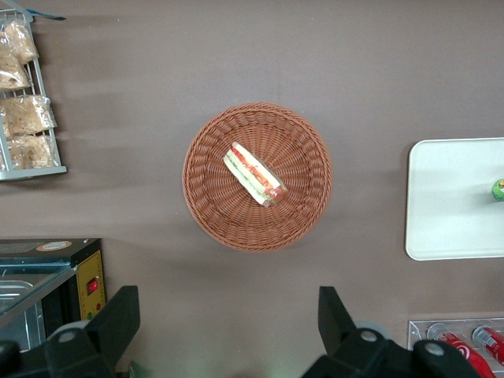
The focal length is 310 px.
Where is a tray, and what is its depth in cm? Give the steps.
Location: (449, 197)
Edges: (454, 139), (454, 258)
Apparent span = 258 - 139 = 119 px
Physical span ≈ 25.8 cm
Distance from the camera = focal length · physical span / apparent span = 310 · 25.8 / 119 = 67.2 cm
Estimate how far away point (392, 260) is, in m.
0.667
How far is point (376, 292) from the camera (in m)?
0.681
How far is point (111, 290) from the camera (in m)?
0.671
